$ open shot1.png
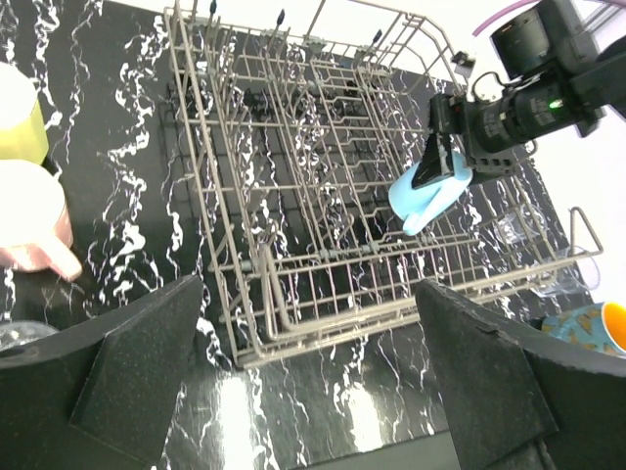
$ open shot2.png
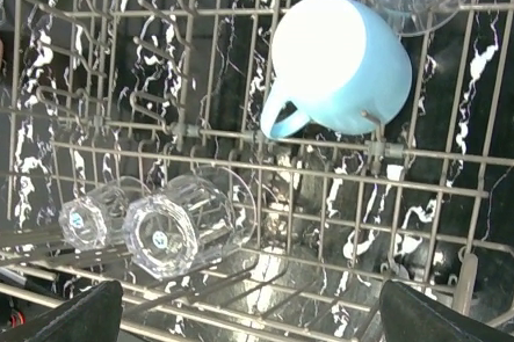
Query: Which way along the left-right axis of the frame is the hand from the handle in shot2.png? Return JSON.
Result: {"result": "left"}
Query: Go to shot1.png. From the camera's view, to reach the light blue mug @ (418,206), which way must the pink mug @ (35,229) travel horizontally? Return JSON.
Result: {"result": "right"}
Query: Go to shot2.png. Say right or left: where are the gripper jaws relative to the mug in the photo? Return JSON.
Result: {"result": "left"}
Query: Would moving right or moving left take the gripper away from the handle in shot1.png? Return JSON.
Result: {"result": "right"}
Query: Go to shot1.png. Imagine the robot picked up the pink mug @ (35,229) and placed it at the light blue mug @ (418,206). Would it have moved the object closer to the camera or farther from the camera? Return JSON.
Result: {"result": "farther"}
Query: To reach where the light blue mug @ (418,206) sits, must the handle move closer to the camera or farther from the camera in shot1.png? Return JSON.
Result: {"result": "farther"}
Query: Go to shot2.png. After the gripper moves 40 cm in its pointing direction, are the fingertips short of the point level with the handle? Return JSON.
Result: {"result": false}
